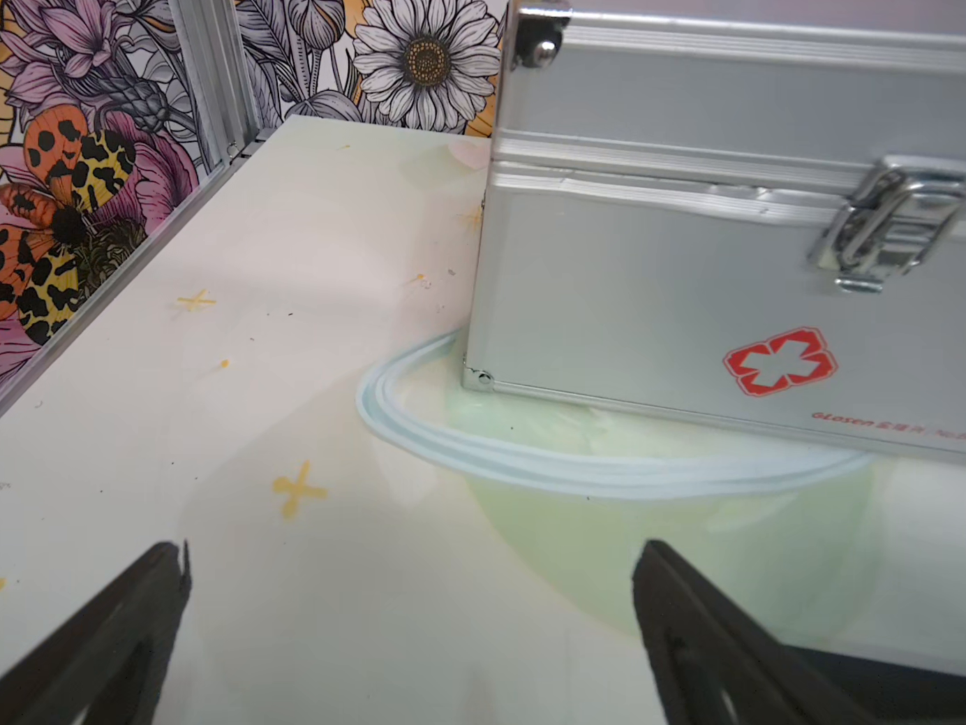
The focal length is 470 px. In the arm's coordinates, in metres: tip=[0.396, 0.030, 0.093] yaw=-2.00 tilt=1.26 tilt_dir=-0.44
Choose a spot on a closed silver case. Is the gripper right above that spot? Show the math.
Closed silver case: at (775, 190)
Where the gripper would land: (413, 672)
Error right in the picture ≈ 0.112 m
Error up in the picture ≈ 0.093 m
Picture right, in the arm's axes = (cos(yaw), sin(yaw)) = (cos(-2.00), sin(-2.00)) = (-0.416, -0.909)
Picture up, in the arm's axes = (-sin(yaw), cos(yaw)) = (0.909, -0.416)
Move = error right × picture right + error up × picture up = 0.112 × (-0.416, -0.909) + 0.093 × (0.909, -0.416) = (0.038, -0.140) m
Goal = tip + move = (0.396, 0.030) + (0.038, -0.140) = (0.434, -0.110) m
Distance to move = √(0.038² + (-0.140)²) = 0.145 m
Lined up (within 0.02 m)? 0.145 ≥ 0.02, so no
